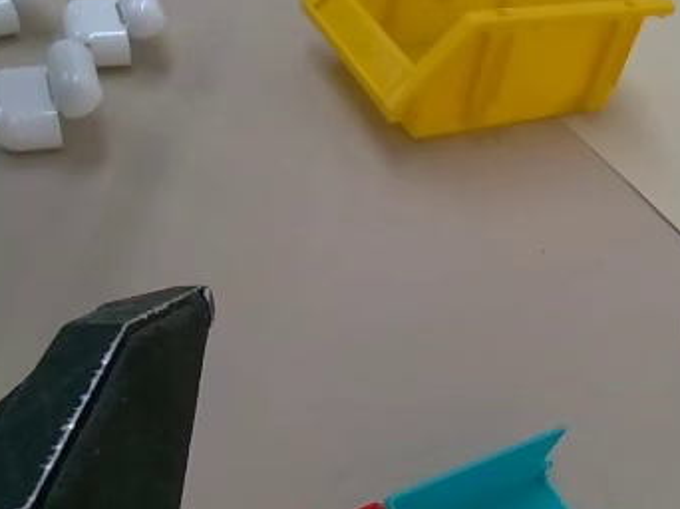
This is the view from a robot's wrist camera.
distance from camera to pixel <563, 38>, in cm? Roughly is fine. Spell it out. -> forty centimetres
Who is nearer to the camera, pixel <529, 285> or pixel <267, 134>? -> pixel <529, 285>
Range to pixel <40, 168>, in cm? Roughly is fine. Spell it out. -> thirty-five centimetres
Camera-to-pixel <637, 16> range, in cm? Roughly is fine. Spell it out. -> forty-one centimetres
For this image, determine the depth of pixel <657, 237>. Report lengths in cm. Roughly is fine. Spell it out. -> thirty-eight centimetres
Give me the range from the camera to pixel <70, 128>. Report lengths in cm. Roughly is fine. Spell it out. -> thirty-eight centimetres
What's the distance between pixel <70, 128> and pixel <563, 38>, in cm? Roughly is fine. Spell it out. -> twenty-five centimetres
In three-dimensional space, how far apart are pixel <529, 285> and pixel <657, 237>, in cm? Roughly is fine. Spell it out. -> eight centimetres
